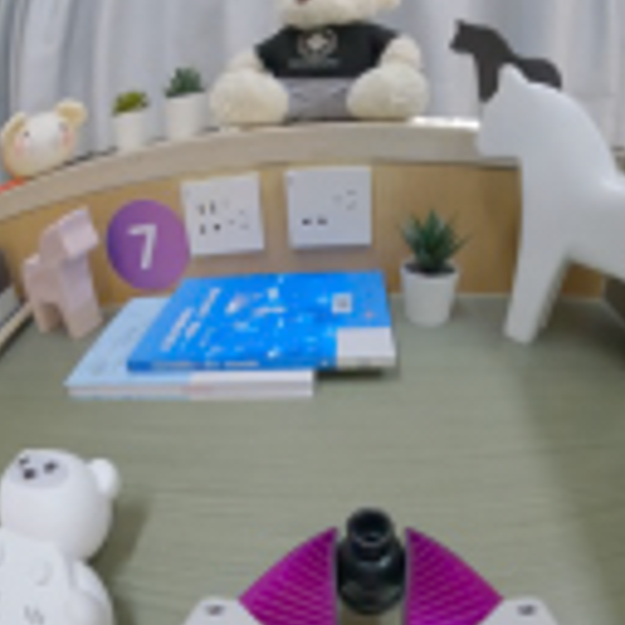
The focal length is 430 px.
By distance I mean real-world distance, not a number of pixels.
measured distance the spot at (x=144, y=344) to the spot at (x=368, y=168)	27.8 centimeters
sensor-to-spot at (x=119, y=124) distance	53.7 centimeters
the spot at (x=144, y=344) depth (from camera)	38.1 centimeters
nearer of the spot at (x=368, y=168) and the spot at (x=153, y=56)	the spot at (x=368, y=168)
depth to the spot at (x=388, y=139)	40.8 centimeters
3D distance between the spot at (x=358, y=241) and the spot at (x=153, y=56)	74.1 centimeters
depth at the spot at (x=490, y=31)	40.0 centimeters
